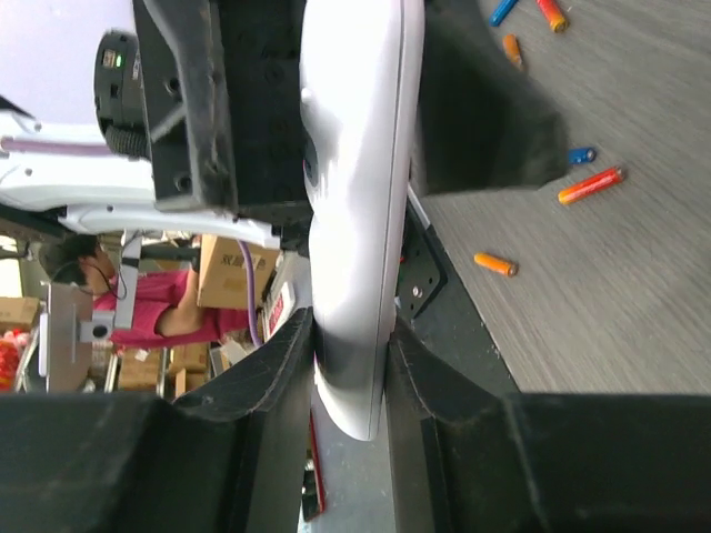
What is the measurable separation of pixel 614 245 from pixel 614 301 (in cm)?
3.5

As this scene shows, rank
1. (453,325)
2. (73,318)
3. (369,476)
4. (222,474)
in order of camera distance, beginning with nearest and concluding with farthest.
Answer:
(222,474)
(453,325)
(369,476)
(73,318)

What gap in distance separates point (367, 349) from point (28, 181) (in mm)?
314

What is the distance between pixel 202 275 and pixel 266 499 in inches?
38.39

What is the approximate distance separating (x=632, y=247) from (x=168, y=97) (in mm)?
259

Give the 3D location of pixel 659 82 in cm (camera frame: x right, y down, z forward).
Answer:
(17.9, -10.9, 25.5)

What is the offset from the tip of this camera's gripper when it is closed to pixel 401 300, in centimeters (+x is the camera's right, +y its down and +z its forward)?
(5.1, 1.9, 32.3)

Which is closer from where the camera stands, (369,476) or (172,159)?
(172,159)

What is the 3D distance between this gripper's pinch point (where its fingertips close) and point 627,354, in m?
0.20

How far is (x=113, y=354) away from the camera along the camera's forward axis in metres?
3.21

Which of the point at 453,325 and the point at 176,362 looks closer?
the point at 453,325

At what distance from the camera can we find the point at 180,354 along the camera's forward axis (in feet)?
11.56

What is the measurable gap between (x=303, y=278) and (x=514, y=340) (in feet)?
1.66

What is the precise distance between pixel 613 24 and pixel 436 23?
0.804ft

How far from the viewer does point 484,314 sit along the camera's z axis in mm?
365

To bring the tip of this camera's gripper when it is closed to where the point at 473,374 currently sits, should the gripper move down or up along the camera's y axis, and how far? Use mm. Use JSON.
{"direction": "down", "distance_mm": 74}

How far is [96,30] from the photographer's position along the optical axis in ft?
1.80

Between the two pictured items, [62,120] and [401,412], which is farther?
[62,120]

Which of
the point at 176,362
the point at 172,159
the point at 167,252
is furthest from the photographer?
the point at 176,362

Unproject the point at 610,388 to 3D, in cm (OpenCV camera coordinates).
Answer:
(15.3, 7.3, 26.0)

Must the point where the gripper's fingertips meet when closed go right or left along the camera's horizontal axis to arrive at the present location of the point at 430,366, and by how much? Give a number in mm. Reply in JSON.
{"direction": "right", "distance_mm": 18}

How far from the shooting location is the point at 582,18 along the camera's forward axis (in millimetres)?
309

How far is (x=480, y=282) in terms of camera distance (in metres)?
0.38

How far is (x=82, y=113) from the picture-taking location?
2.041 ft

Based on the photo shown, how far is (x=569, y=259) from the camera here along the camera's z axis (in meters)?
0.30

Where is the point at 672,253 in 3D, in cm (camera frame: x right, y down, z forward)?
(17.4, -0.7, 23.8)

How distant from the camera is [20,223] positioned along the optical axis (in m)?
0.35
